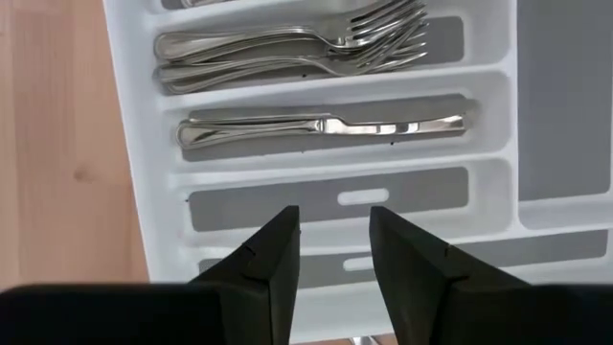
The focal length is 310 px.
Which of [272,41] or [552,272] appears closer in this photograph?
[272,41]

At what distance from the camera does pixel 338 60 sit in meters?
0.228

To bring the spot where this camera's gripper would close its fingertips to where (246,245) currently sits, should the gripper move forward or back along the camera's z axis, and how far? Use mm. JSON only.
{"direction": "back", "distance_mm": 33}

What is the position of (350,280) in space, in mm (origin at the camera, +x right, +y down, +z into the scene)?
(38, 92, 269)

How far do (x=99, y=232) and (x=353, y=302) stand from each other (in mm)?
222

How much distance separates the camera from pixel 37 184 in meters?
0.257

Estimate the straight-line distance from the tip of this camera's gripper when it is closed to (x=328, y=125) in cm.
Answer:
15.1

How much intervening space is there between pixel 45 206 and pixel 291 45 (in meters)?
0.243

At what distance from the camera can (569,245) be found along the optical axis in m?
0.268

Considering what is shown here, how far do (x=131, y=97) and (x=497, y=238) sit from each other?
0.275 metres

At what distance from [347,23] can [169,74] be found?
0.137 meters

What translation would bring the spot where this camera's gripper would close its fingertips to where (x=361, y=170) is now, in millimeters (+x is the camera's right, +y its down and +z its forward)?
(35, -22, 146)

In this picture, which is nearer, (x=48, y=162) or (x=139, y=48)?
(x=139, y=48)

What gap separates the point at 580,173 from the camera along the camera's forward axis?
0.260 meters

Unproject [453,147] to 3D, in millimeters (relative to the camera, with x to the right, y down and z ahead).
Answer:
(117, -21, 247)

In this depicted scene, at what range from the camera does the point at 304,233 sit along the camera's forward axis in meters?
0.263

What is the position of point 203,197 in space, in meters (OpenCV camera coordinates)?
(-0.085, 0.020, 0.258)

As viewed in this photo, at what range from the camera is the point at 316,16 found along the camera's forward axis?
22.4 cm

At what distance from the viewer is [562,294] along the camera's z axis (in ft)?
0.119

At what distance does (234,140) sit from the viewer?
0.251 metres

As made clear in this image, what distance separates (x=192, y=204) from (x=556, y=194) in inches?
12.09

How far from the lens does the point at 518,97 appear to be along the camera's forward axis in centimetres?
25.3

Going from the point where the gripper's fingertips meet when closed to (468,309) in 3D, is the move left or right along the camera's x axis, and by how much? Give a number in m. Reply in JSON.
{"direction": "right", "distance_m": 0.018}

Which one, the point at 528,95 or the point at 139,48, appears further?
the point at 528,95

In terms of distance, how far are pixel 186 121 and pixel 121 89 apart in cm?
5.2
